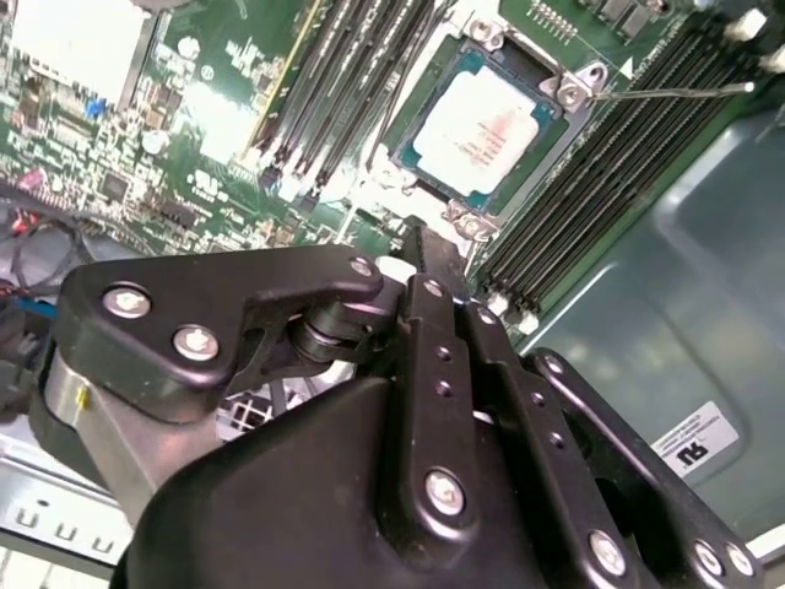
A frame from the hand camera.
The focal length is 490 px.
**Would the silvery square cpu go between two walls 0.082 m apart?**
Yep.

**How distant is the white label at (692, 439) from the silvery square cpu at (490, 122)? Tell me briefly.**
Somewhere around 0.142 m.

**I'd like to know which is nearer the camera: the white label or the silvery square cpu. Answer in a sentence.**
The white label is closer to the camera.

